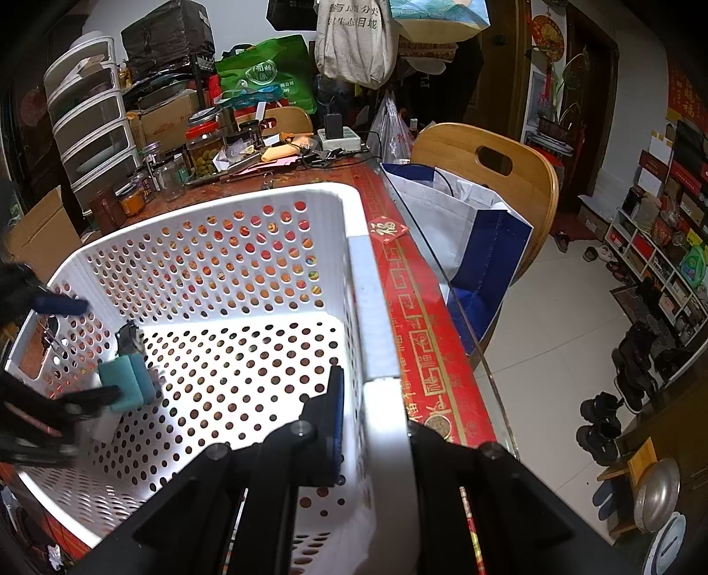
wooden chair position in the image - column 492, row 177
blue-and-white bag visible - True.
